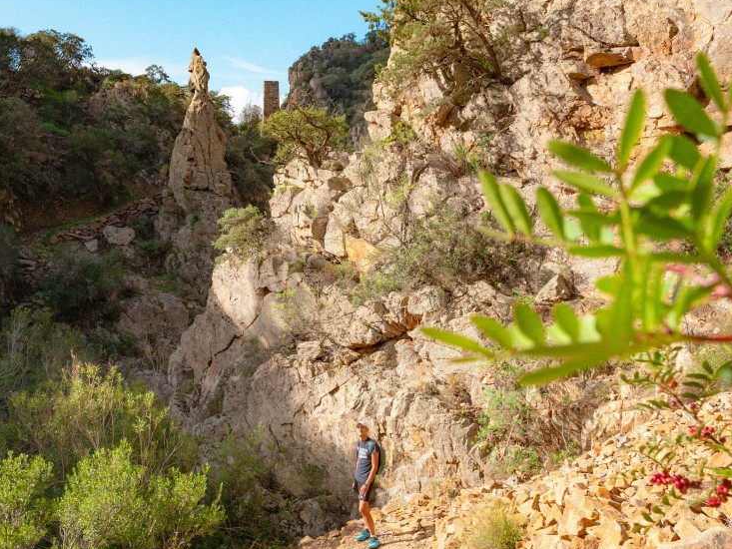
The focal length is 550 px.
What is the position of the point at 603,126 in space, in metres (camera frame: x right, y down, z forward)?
(3.54, -2.23, 8.37)

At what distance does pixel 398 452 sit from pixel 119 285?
41.5 ft

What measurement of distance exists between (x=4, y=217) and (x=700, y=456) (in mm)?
20029

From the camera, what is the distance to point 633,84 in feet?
26.4

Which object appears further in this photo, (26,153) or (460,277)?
(26,153)

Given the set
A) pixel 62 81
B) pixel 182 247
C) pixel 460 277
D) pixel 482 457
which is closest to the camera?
pixel 482 457

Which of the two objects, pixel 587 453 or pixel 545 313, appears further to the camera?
pixel 545 313

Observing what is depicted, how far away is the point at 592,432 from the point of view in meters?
5.83

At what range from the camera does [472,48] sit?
948 cm

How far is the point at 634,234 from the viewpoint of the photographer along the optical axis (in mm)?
563

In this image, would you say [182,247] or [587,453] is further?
[182,247]

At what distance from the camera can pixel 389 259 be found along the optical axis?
8389mm

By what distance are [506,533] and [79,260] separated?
53.1 ft

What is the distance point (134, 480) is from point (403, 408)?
129 inches

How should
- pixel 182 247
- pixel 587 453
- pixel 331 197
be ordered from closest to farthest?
pixel 587 453 → pixel 331 197 → pixel 182 247

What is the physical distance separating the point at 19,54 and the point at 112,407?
20.7m

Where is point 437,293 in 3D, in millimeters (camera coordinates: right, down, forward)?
(999, 262, 7871)

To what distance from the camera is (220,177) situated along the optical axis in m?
18.1

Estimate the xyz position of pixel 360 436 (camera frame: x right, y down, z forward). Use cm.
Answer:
(-7, 173, 604)

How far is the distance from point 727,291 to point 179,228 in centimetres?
1859

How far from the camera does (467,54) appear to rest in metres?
9.31

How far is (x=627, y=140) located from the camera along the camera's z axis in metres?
0.54

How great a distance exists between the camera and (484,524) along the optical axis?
4.42 metres
